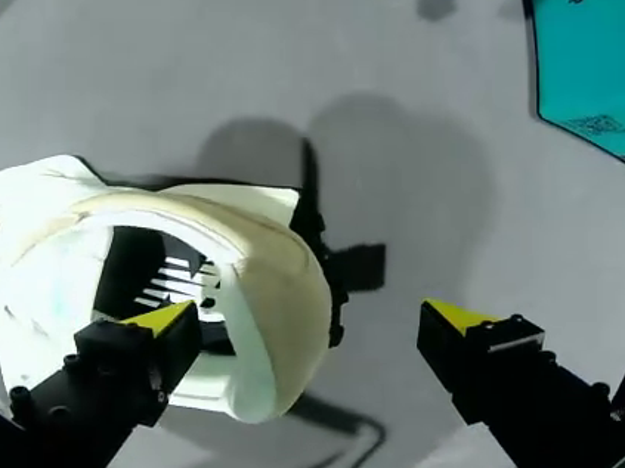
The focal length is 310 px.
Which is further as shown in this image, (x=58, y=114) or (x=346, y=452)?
(x=346, y=452)

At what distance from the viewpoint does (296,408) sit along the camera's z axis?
0.207 metres

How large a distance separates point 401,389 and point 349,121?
7.58 inches

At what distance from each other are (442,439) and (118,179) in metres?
0.335

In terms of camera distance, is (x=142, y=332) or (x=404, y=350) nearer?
(x=142, y=332)

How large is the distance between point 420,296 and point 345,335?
5.6 centimetres

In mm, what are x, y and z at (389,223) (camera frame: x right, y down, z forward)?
(47, -6, 187)

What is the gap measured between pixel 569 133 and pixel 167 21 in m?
0.319

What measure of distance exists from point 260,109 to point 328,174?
0.056 metres

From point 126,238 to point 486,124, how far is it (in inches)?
9.11

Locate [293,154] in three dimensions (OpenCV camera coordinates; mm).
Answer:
(-11, -46, 177)

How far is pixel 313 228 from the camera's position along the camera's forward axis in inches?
7.27

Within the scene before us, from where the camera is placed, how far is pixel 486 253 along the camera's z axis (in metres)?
0.195

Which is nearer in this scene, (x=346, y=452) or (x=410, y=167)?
(x=410, y=167)

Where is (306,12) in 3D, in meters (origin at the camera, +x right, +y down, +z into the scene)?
(-0.004, -0.138, 0.161)

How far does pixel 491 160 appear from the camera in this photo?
184 mm

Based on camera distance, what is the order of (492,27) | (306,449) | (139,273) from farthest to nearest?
(306,449) > (492,27) > (139,273)

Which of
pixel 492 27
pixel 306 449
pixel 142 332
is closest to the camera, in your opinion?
pixel 142 332

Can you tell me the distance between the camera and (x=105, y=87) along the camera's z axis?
0.526 feet

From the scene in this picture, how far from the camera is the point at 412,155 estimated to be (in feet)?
0.593

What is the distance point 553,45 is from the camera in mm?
150

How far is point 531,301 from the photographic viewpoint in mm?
206

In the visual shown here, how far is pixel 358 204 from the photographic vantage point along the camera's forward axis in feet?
0.603
